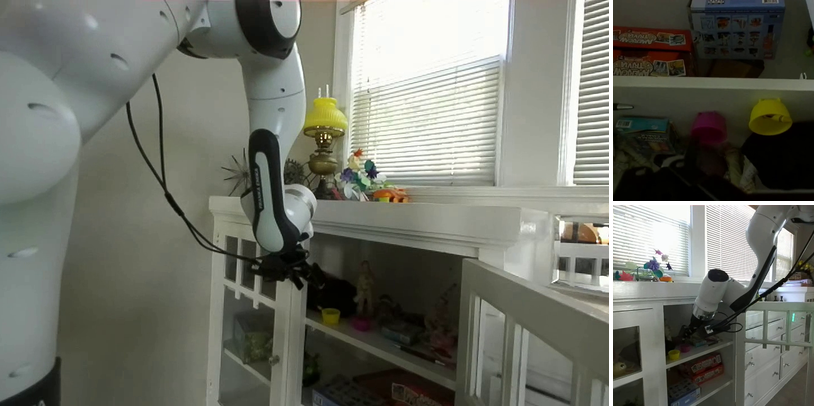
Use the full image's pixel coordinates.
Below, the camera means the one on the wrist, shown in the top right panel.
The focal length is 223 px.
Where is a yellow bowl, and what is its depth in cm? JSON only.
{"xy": [769, 108], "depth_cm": 30.2}
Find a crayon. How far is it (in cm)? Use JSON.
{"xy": [781, 118], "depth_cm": 29.7}
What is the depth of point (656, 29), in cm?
57.2
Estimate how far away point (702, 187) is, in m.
0.090
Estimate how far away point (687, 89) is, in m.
0.319
